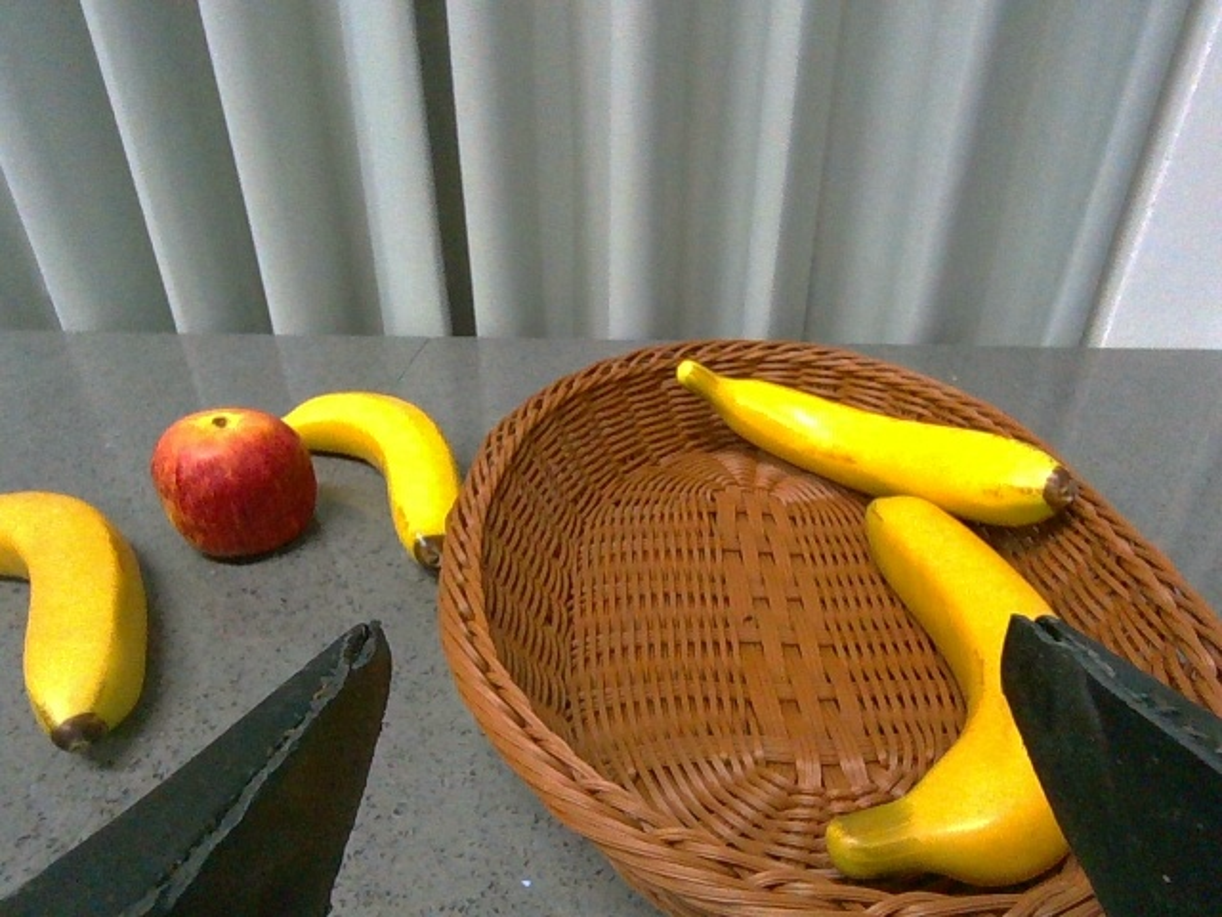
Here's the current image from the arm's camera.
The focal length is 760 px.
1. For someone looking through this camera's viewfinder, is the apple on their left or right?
Left.
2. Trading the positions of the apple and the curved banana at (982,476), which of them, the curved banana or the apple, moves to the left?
The curved banana.
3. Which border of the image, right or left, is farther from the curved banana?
Left.
